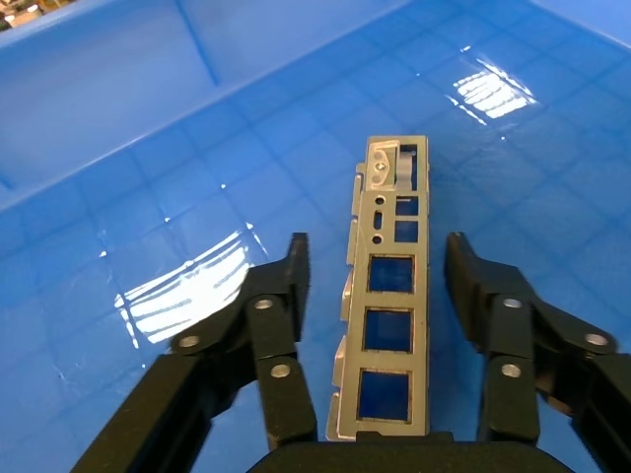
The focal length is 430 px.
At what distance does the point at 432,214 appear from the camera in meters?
0.20

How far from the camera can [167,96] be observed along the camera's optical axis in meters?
0.26

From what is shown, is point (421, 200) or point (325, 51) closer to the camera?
point (421, 200)

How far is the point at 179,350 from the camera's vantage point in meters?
0.11

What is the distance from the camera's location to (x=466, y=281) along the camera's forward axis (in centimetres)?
13.7

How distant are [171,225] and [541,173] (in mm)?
187

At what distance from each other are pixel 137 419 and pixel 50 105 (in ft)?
0.66

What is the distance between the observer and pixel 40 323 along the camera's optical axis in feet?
0.68

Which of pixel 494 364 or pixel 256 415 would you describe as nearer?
pixel 494 364

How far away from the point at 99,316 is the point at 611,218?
9.30 inches

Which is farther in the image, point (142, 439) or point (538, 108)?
point (538, 108)

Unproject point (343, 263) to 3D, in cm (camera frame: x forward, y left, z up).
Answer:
(19.4, -1.3, -1.2)

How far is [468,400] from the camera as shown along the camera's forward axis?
6.05 inches

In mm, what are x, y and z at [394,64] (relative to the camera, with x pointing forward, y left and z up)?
(266, -50, 108)

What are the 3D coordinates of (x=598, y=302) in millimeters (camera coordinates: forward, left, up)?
(161, -114, -26)

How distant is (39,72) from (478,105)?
0.22 meters

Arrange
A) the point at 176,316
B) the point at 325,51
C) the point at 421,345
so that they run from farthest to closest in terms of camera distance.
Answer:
the point at 325,51, the point at 176,316, the point at 421,345

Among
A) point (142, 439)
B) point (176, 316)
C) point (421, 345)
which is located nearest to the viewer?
point (142, 439)

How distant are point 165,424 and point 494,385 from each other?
2.69 inches

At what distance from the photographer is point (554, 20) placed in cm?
26.2

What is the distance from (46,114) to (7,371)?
0.415 ft

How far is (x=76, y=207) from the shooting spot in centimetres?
24.5

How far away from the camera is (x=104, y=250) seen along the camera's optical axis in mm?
225
